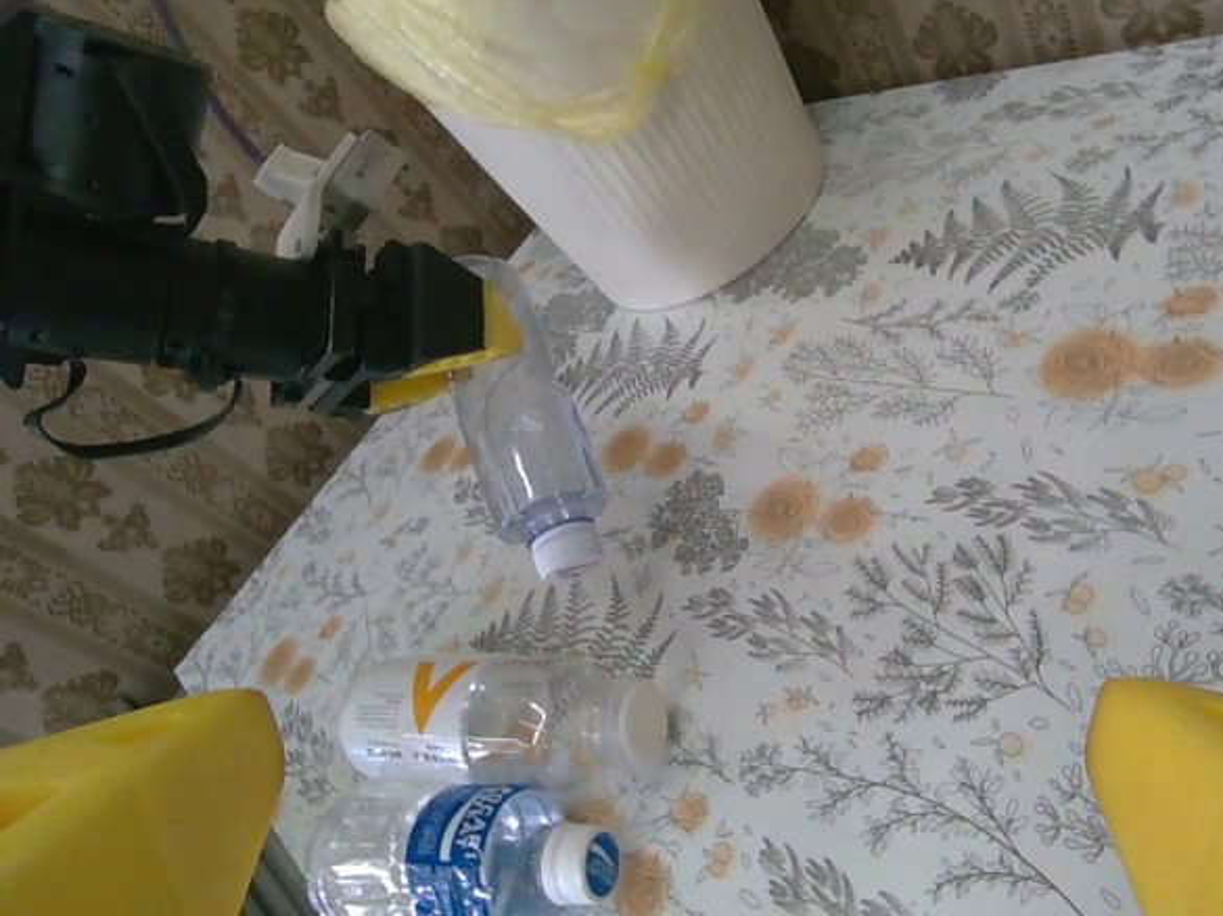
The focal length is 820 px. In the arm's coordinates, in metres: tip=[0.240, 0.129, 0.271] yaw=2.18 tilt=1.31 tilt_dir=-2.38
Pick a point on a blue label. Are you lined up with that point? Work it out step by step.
Blue label: at (448, 837)
Where the gripper would land, going straight down: below the picture
Offset right in the picture ≈ -0.230 m
Offset up in the picture ≈ 0.093 m
Picture right, in the arm's axes = (cos(yaw), sin(yaw)) = (cos(2.18), sin(2.18)) = (-0.572, 0.820)
Picture up, in the arm's axes = (-sin(yaw), cos(yaw)) = (-0.820, -0.572)
Move = offset right × picture right + offset up × picture up = -0.230 × (-0.572, 0.820) + 0.093 × (-0.820, -0.572) = (0.055, -0.242) m
Goal = tip + move = (0.240, 0.129) + (0.055, -0.242) = (0.295, -0.113) m
Distance to move = √(0.055² + (-0.242)²) = 0.248 m
Lined up (within 0.02 m)? 0.248 ≥ 0.02, so no
